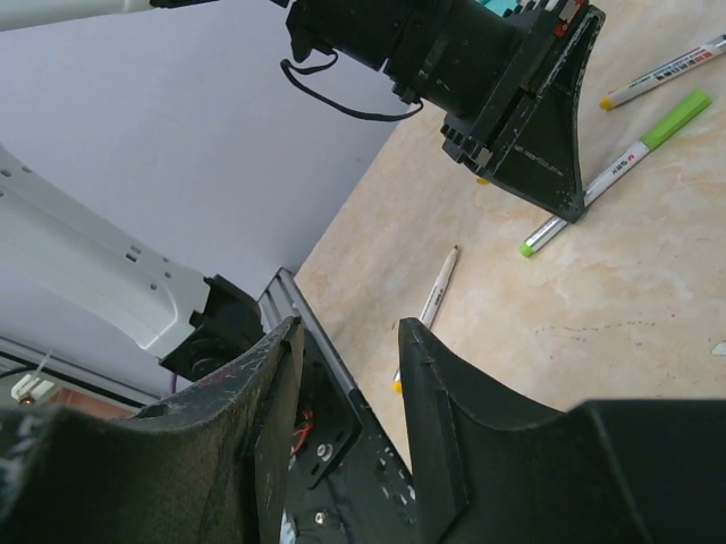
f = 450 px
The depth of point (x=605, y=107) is 32.2 centimeters.
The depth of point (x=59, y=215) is 30.1 centimeters.
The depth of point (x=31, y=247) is 29.5 centimeters.
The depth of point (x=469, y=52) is 23.2 centimeters.
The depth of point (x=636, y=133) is 29.3 centimeters.
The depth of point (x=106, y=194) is 60.7 centimeters.
